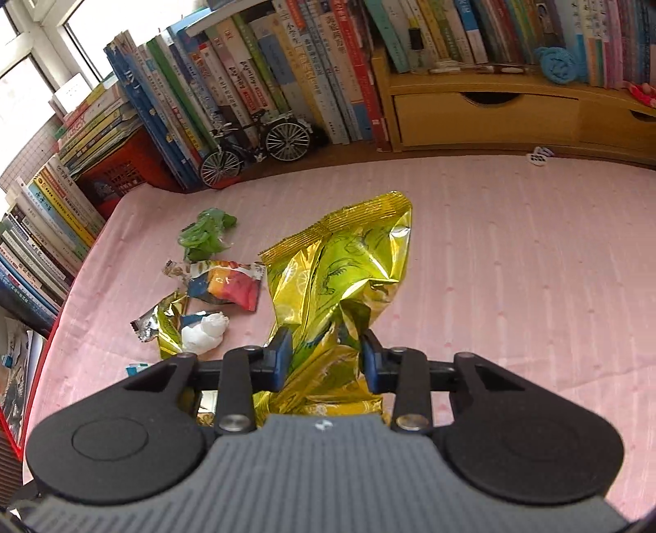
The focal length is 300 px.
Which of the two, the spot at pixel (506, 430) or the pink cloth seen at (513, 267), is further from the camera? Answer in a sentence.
The more distant is the pink cloth seen at (513, 267).
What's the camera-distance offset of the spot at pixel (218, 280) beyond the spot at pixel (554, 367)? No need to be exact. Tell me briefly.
By about 111 mm.
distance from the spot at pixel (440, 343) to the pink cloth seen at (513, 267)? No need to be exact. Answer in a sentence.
That's roughly 96 mm.
